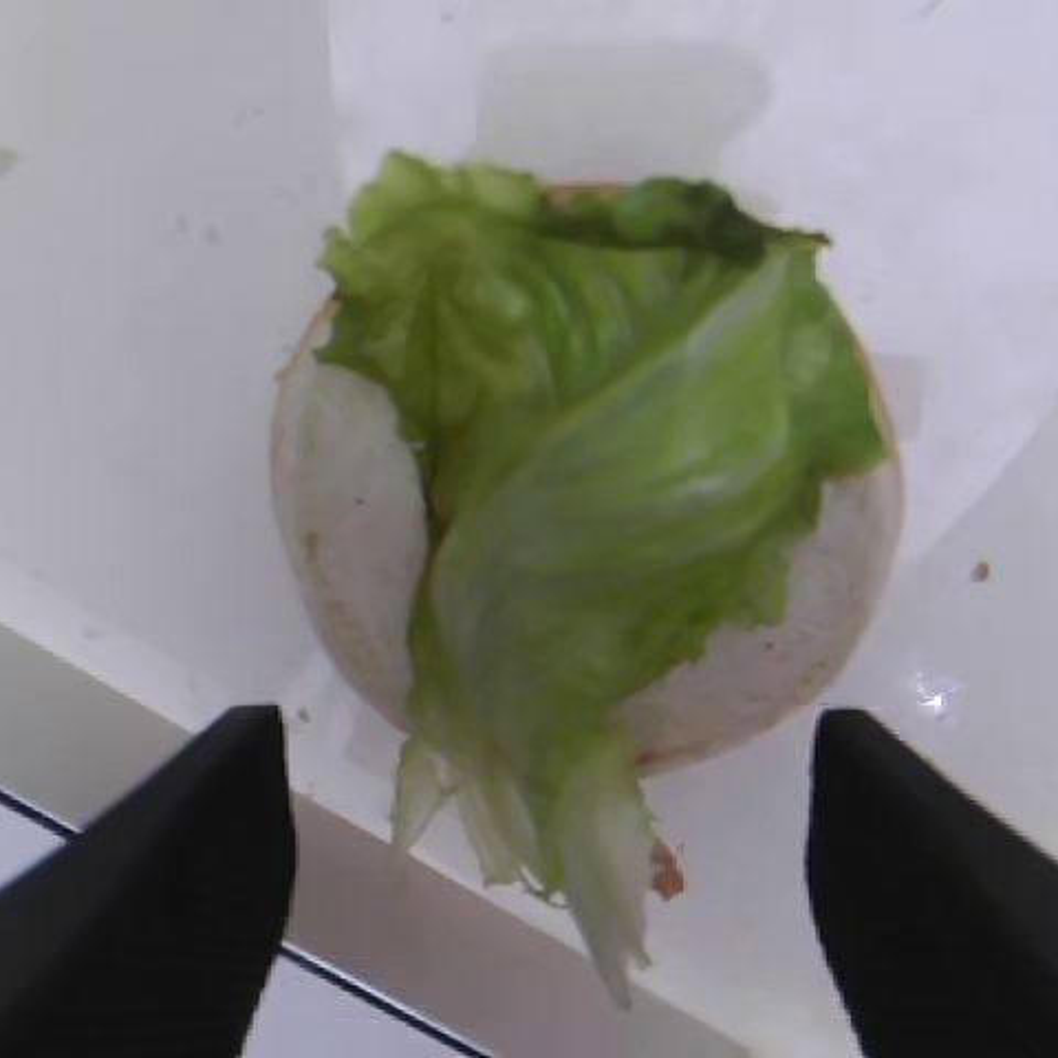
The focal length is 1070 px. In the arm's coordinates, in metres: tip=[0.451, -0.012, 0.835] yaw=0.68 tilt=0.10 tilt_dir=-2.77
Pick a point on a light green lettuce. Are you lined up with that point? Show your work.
Light green lettuce: at (591, 510)
Going straight down, the gripper lands at: (568, 684)
Error right in the picture ≈ 0.004 m
Error up in the picture ≈ 0.025 m
Picture right, in the arm's axes = (cos(yaw), sin(yaw)) = (cos(0.68), sin(0.68)) = (0.778, 0.629)
Picture up, in the arm's axes = (-sin(yaw), cos(yaw)) = (-0.629, 0.778)
Move = error right · picture right + error up · picture up = 0.004 · (0.778, 0.629) + 0.025 · (-0.629, 0.778) = (-0.013, 0.022) m
New position = tip + move = (0.451, -0.012) + (-0.013, 0.022) = (0.438, 0.010) m
Distance to move = √((-0.013)² + 0.022²) = 0.026 m
Lined up (within 0.02 m)? 0.026 ≥ 0.02, so no
